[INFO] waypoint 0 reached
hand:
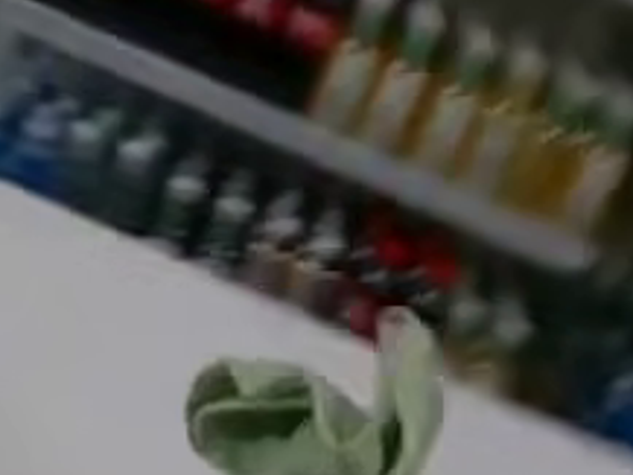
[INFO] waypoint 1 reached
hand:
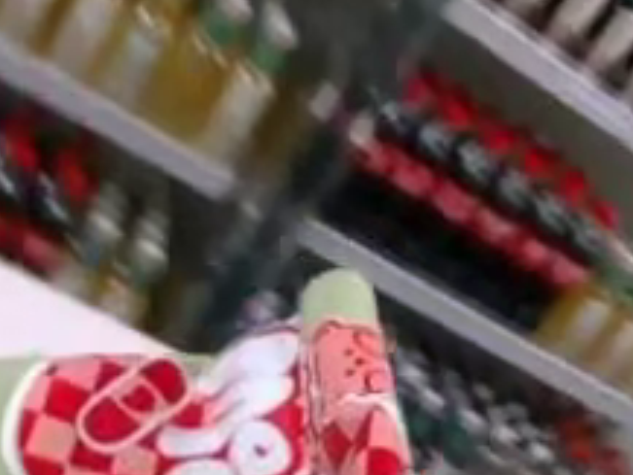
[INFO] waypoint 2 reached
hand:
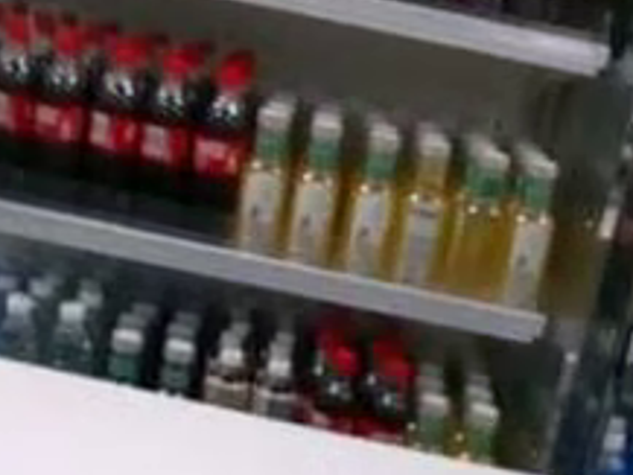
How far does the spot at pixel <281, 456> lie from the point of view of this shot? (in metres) 0.53m.
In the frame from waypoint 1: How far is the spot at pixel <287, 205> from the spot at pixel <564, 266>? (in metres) 0.46m.
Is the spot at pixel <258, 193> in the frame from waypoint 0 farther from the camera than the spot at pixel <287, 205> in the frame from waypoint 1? Yes.
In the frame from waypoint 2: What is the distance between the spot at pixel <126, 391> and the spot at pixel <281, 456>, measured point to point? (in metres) 0.11m.
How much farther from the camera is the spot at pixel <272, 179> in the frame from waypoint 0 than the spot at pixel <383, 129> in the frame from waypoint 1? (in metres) 0.20m.
